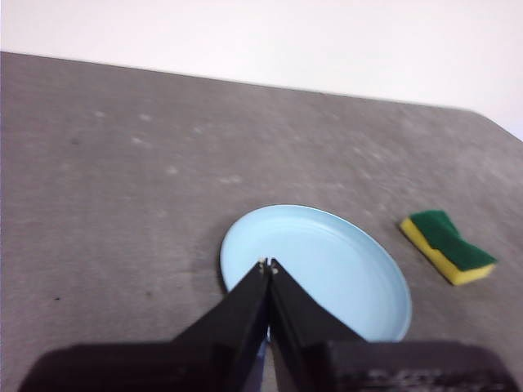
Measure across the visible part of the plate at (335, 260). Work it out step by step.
True span ~ 20.6 cm
Edges: (227, 232), (410, 299)
Span in pixels = sqrt((410 - 227)**2 + (299 - 232)**2) = 195 px
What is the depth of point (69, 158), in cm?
46.3
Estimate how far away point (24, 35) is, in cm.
63.6
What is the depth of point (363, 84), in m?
0.933
